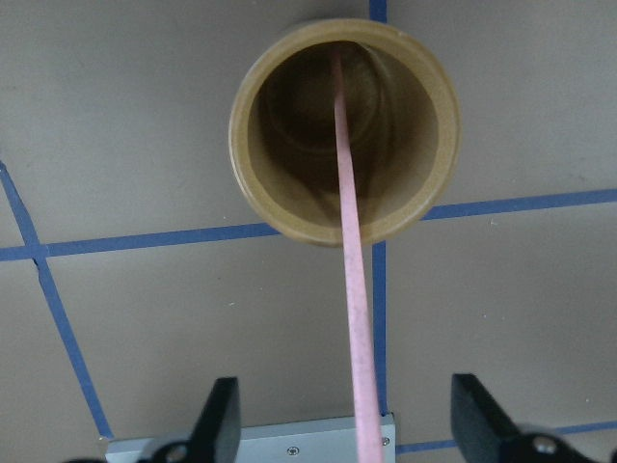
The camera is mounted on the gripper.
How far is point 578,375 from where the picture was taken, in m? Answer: about 0.383 metres
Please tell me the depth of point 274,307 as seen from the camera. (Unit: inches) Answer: about 13.2 inches
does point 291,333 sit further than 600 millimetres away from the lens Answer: nope
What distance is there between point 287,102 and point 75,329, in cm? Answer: about 23.4 centimetres
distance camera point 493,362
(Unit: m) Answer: about 0.371 metres
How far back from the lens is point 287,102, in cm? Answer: about 26.1 centimetres
